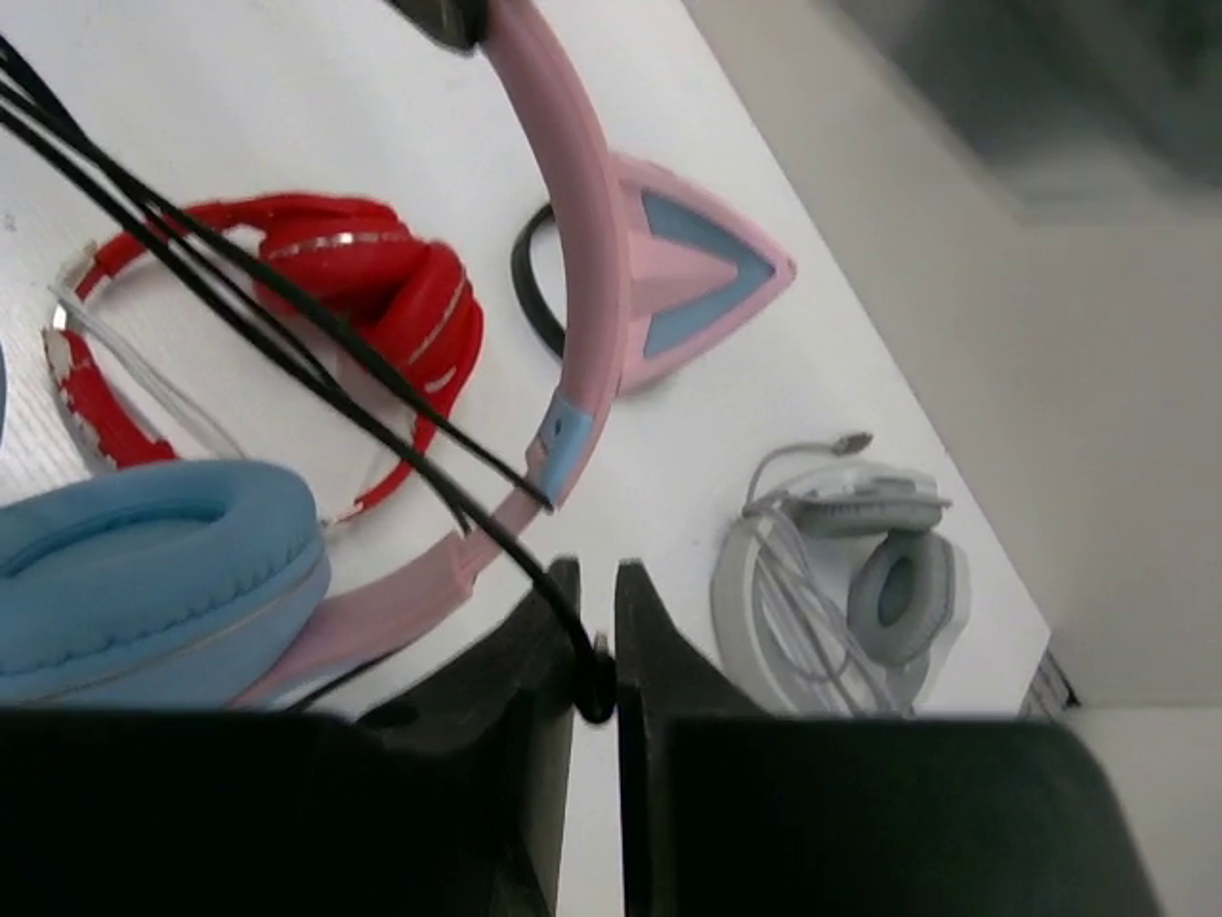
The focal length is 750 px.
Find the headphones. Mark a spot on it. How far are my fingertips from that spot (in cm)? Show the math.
Where the fingertips would meet: at (598, 549), depth ≈ 14.9 cm
Headphones: at (804, 654), depth ≈ 54.3 cm
Ahead = object depth − fingertip depth = 54.3 − 14.9 = 39.4 cm
Right of the fingertips ≈ 13.4 cm
Down from the fingertips ≈ 12.7 cm
Total distance = √(ahead² + right² + down²) = √(39.4² + 13.4² + 12.7²) = 43.5 cm
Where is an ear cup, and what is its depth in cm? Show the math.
Position in the image: (902, 597)
Edges: (863, 649), (945, 541)
Size in the image = √((945 − 863)² + (649 − 541)²) = 136 px
Physical size ≈ 10.5 cm
Depth = focal length × physical size ÷ size in the image = 750 × 10.5 ÷ 136 = 57.9 cm
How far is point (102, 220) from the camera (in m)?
0.378
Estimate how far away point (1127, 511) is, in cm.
70.2
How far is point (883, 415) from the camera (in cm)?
70.4
